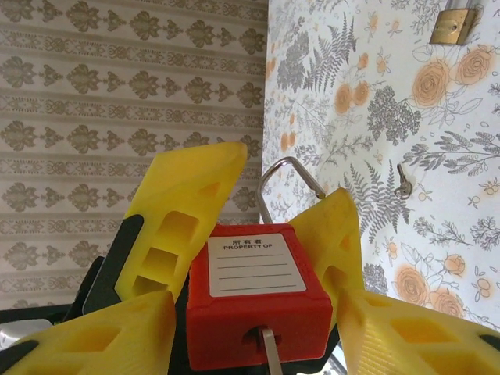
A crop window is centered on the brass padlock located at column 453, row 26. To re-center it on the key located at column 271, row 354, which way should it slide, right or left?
Left.
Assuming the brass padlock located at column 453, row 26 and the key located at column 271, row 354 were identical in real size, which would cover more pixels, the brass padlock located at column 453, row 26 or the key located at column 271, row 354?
The key.
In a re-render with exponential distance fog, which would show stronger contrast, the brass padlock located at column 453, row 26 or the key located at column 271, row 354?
The key.
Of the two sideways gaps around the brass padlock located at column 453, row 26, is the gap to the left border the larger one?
Yes.
